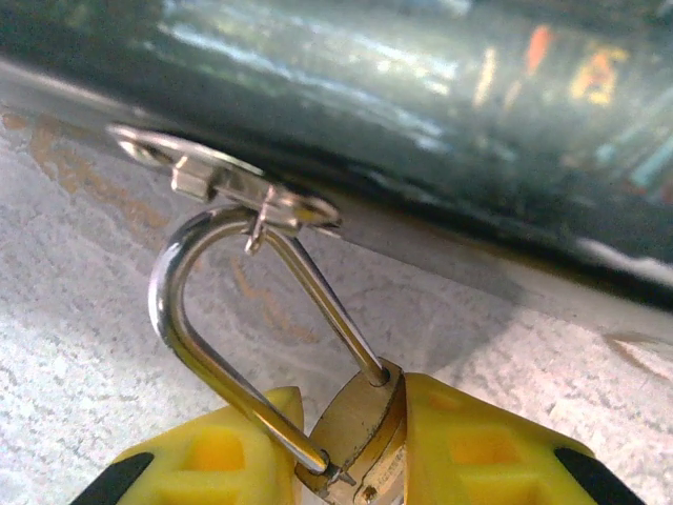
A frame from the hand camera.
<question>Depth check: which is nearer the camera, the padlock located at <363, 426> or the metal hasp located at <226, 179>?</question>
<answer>The metal hasp</answer>
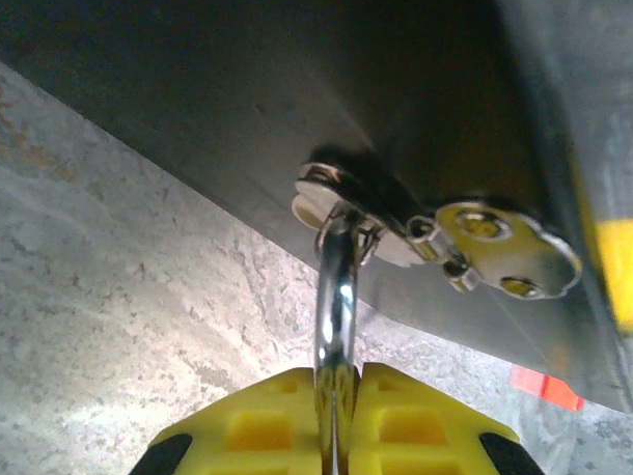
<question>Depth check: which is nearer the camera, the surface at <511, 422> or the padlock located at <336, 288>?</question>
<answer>The padlock located at <336, 288></answer>
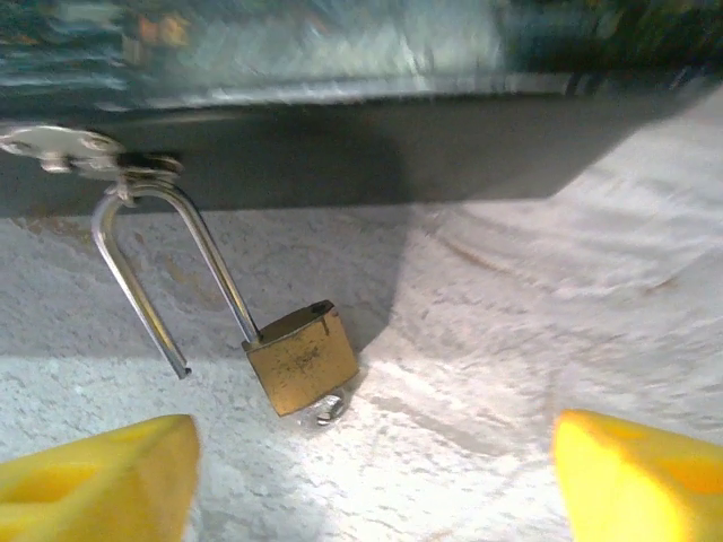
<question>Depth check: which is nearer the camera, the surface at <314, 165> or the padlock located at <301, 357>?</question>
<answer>The surface at <314, 165></answer>
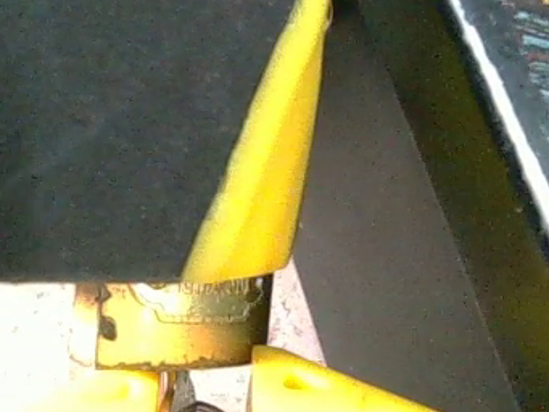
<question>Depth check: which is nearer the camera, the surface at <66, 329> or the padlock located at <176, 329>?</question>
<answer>The padlock located at <176, 329></answer>
